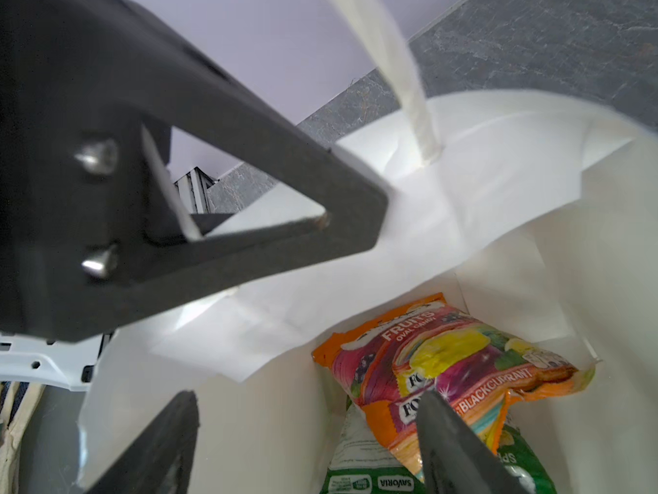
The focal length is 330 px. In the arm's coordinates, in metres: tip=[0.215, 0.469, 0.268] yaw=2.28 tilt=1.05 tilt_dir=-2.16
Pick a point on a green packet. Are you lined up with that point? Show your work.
Green packet: at (363, 489)
Spot straight below the gripper: (394, 422)
Gap right in the picture ≈ -0.029 m
Gap up in the picture ≈ -0.033 m
Picture right, in the arm's axes = (cos(yaw), sin(yaw)) = (cos(2.28), sin(2.28)) = (-0.651, 0.759)
Picture up, in the arm's axes = (-sin(yaw), cos(yaw)) = (-0.759, -0.651)
Move = gap right × picture right + gap up × picture up = -0.029 × (-0.651, 0.759) + (-0.033) × (-0.759, -0.651) = (0.044, -0.001) m
New position = tip + move = (0.215, 0.469) + (0.044, -0.001) = (0.259, 0.468) m
Distance to move = √(0.044² + (-0.001)²) = 0.044 m
Lined up (within 0.02 m)? 0.044 ≥ 0.02, so no
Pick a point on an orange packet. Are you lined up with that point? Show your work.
Orange packet: at (441, 361)
Spot straight below the gripper: (394, 422)
Gap right in the picture ≈ 0.032 m
Gap up in the picture ≈ 0.031 m
Picture right, in the arm's axes = (cos(yaw), sin(yaw)) = (cos(2.28), sin(2.28)) = (-0.651, 0.759)
Picture up, in the arm's axes = (-sin(yaw), cos(yaw)) = (-0.759, -0.651)
Move = gap right × picture right + gap up × picture up = 0.032 × (-0.651, 0.759) + 0.031 × (-0.759, -0.651) = (-0.044, 0.004) m
New position = tip + move = (0.215, 0.469) + (-0.044, 0.004) = (0.171, 0.473) m
Distance to move = √((-0.044)² + 0.004²) = 0.044 m
Lined up (within 0.02 m)? 0.044 ≥ 0.02, so no
